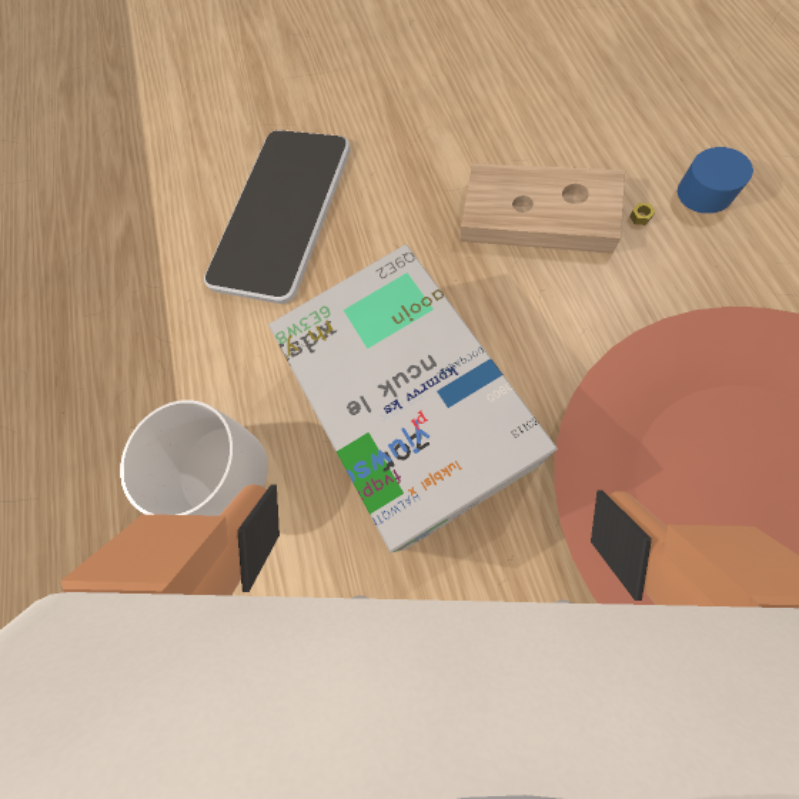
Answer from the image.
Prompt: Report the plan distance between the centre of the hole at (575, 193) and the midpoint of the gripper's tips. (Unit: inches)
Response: 9.5

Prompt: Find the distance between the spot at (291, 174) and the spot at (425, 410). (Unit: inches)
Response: 9.8

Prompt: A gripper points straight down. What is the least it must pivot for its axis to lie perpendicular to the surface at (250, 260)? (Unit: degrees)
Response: 0

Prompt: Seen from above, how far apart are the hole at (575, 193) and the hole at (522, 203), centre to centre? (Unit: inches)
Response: 1.4

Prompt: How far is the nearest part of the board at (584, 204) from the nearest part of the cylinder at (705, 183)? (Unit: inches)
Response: 1.6

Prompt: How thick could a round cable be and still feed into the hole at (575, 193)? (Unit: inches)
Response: 0.7

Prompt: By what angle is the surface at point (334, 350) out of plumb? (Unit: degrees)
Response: 90

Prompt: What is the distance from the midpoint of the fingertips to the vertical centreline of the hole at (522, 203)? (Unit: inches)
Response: 8.9

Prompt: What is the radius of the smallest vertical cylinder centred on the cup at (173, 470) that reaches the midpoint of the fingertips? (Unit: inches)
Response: 5.9

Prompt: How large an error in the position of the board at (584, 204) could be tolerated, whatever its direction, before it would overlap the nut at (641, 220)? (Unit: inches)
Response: 0.4

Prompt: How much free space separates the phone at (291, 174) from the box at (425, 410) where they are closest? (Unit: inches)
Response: 1.8

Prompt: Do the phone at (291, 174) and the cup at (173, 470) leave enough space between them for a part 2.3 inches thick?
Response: Yes.

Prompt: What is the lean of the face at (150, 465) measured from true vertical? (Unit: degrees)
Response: 2

